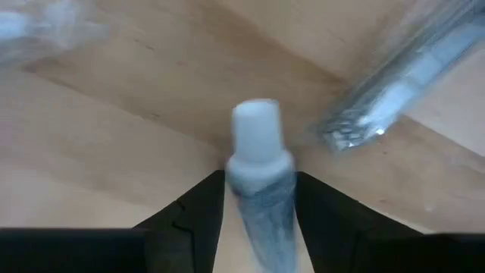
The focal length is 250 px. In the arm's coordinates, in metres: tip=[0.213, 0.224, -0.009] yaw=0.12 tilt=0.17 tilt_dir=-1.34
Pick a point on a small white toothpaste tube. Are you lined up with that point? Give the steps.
Small white toothpaste tube: pixel (260, 174)
Spot straight below the gripper: (263, 174)
Gap right in the image ≈ -0.003 m
Gap up in the image ≈ 0.007 m
Image right, in the arm's axes = (cos(yaw), sin(yaw)) = (cos(0.12), sin(0.12)) = (0.993, 0.120)
Image up, in the arm's axes = (-sin(yaw), cos(yaw)) = (-0.120, 0.993)
Move = gap right × image right + gap up × image up = -0.003 × (0.993, 0.120) + 0.007 × (-0.120, 0.993) = (-0.004, 0.007) m
Goal = tip + move = (0.213, 0.224) + (-0.004, 0.007) = (0.209, 0.231) m
Length of the move = √((-0.004)² + 0.007²) = 0.008 m
Lined up (within 0.02 m)? 0.008 < 0.02, so yes
